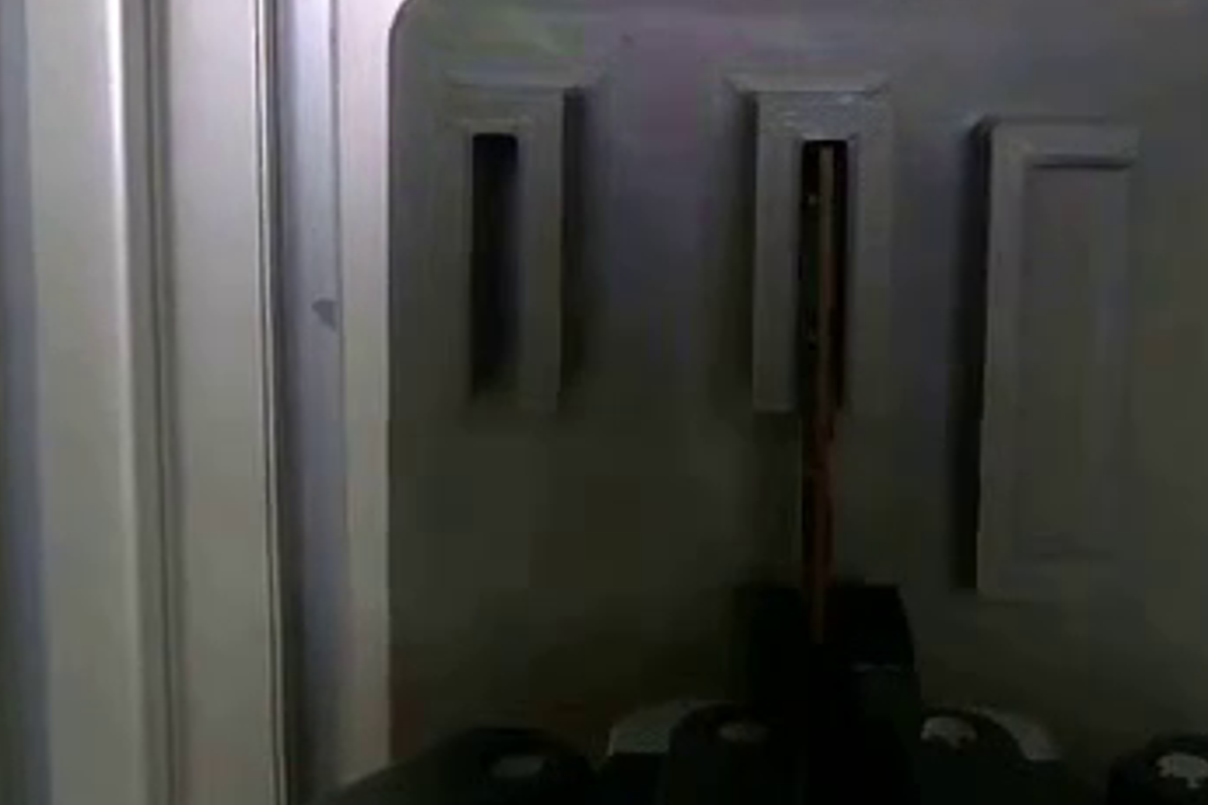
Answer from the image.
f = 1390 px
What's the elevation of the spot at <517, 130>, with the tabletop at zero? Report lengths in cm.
3.0 cm
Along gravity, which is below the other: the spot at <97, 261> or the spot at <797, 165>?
the spot at <97, 261>
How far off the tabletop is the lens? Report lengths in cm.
17.8 cm
